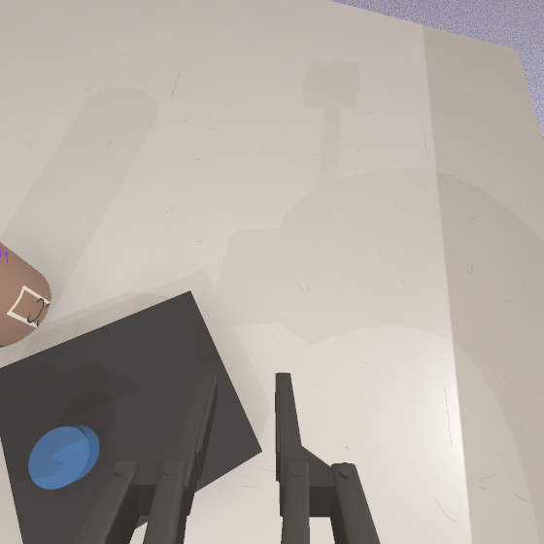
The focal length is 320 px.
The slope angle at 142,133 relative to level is 0 degrees.
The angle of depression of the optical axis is 65 degrees.
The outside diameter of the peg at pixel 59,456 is 2.5 cm.
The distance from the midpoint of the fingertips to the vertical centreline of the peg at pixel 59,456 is 8.6 cm.
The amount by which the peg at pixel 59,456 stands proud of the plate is 1.4 cm.
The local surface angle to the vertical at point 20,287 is 0 degrees.
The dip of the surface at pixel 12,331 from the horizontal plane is 90 degrees.
